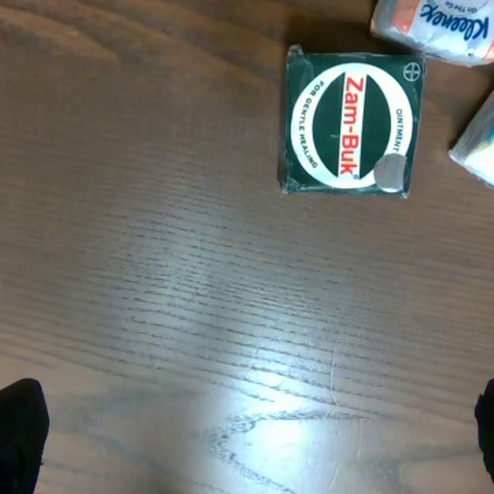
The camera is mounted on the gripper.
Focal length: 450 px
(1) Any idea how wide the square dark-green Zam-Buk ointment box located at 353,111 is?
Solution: 5.9 centimeters
